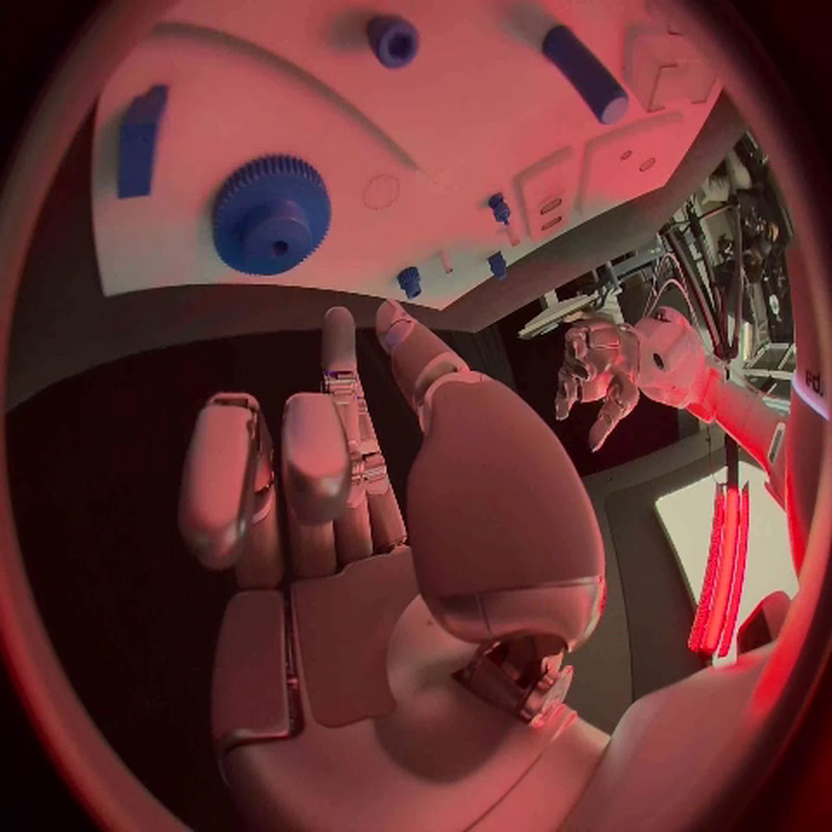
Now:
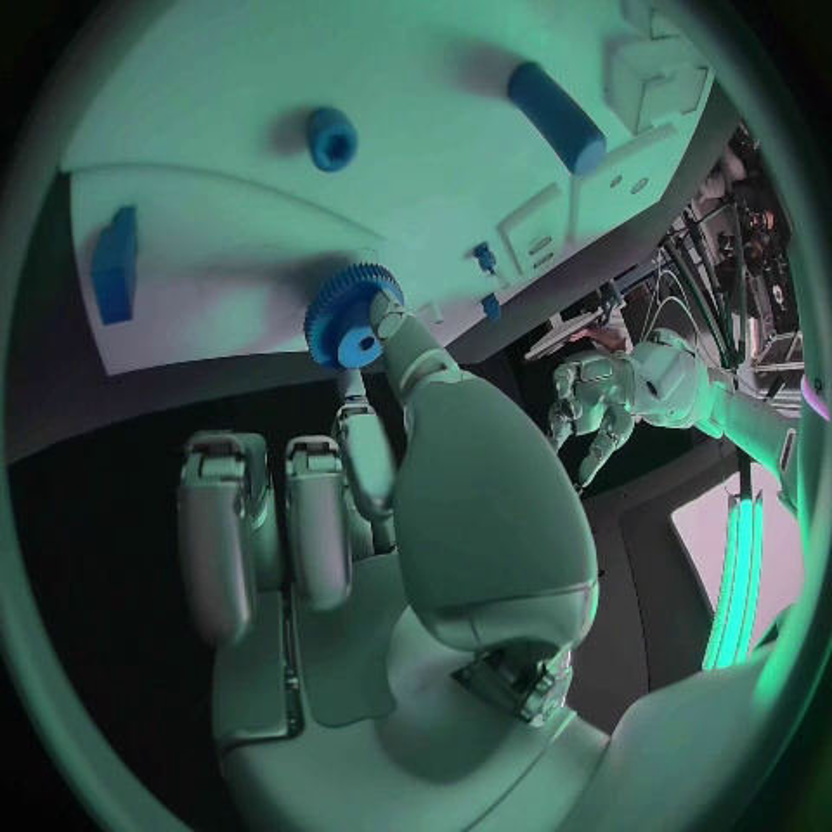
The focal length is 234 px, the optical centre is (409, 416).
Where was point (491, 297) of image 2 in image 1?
[498, 256]
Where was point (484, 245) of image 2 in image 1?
[499, 195]
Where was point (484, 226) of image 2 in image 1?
[503, 174]
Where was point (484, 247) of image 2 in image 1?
[499, 197]
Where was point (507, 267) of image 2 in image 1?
[517, 224]
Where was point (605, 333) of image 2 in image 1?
[600, 318]
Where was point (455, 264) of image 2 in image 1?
[470, 211]
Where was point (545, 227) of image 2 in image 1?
[557, 188]
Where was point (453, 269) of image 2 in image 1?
[468, 216]
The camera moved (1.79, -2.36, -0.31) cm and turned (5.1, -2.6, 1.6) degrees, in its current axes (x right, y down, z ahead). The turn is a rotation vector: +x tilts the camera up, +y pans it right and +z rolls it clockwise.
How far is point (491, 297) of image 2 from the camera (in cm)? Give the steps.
In image 1: (498, 256)
Lens distortion: too large to triangulate
Depth ≈ 25.8 cm
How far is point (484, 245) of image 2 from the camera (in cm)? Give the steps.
In image 1: (499, 195)
Lens distortion: too large to triangulate
Depth ≈ 16.0 cm
